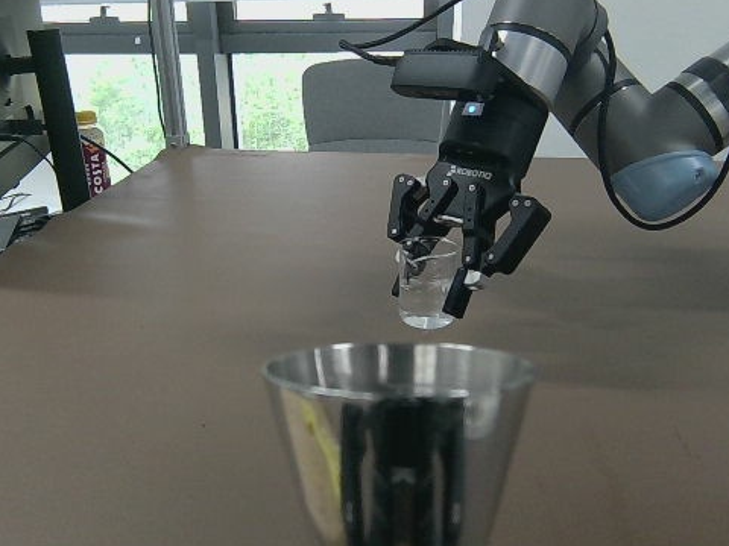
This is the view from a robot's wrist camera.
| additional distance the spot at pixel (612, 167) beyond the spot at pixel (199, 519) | 20.6 centimetres. |
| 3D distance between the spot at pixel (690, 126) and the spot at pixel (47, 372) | 56.4 centimetres. |
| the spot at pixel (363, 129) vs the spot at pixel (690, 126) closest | The spot at pixel (690, 126). |
